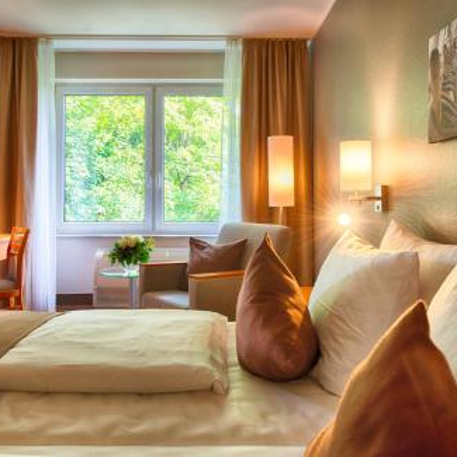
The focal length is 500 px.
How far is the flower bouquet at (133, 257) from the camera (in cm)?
357.0
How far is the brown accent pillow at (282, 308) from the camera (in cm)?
135.2
